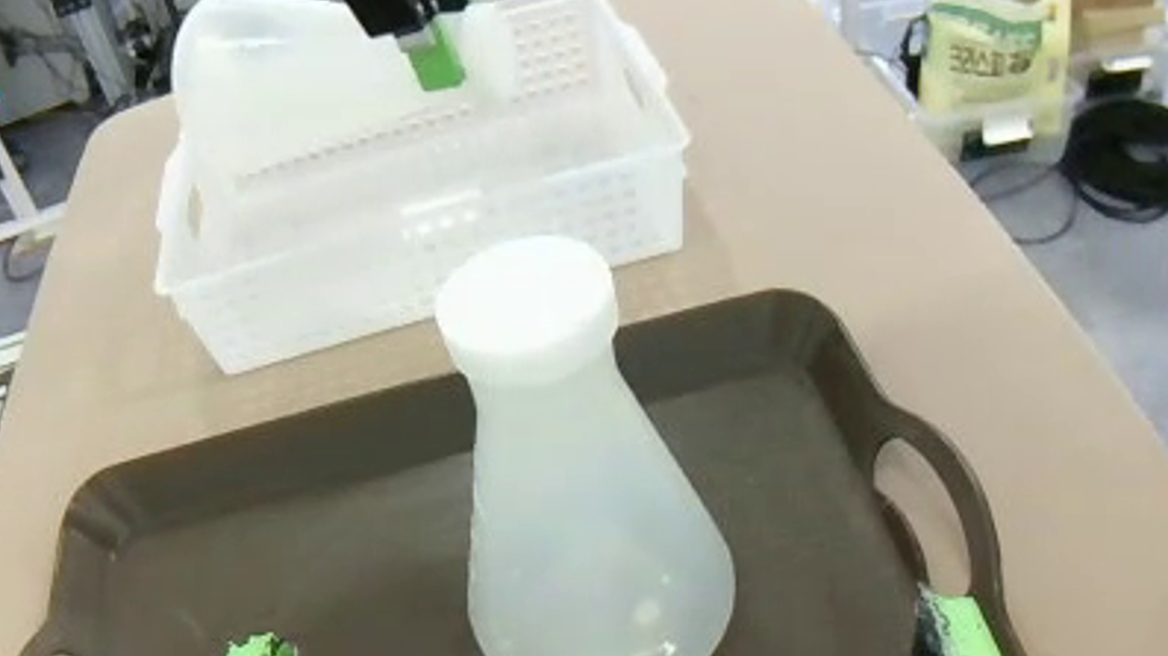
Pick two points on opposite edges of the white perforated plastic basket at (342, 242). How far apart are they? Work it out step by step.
True size: about 28.7 cm
Edges: (159, 249), (669, 106)
Apparent size = sqrt((669 - 159)^2 + (249 - 106)^2) = 530 px
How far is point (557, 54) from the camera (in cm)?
68.3
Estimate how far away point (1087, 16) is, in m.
1.926
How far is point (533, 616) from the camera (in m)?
0.361
